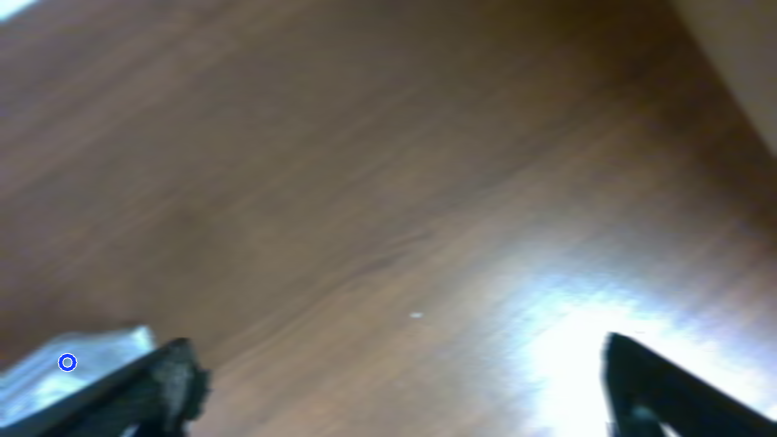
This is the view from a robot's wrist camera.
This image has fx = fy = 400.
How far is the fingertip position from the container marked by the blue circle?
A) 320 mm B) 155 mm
A)
